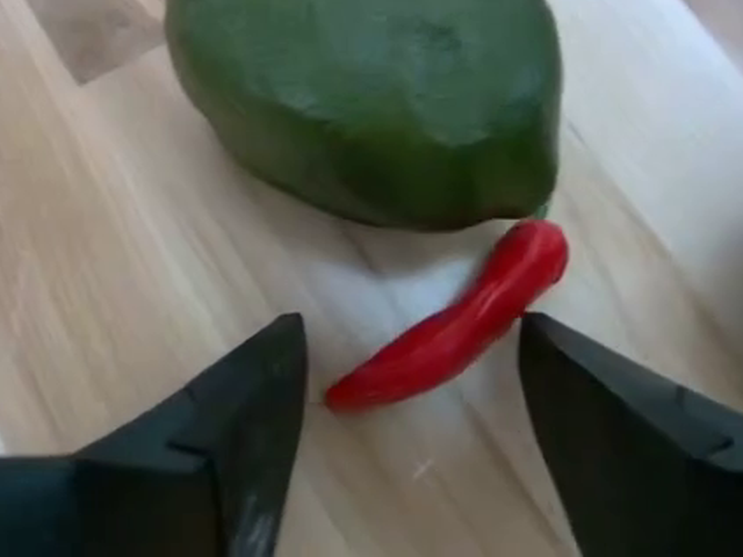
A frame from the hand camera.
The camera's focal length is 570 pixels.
**Up or down, in the image from the gripper's camera, to point the fingers at the green avocado-like fruit?**
up

**Shift the hand to face the small red chili: how much over and up or down, in mm?**
6 millimeters to the right, 5 millimeters up

**Along the viewing direction, how far away is the green avocado-like fruit, in mm?**
79 millimeters

**Sideways distance, fingertips to the green avocado-like fruit, in mm?**
9 millimeters to the left

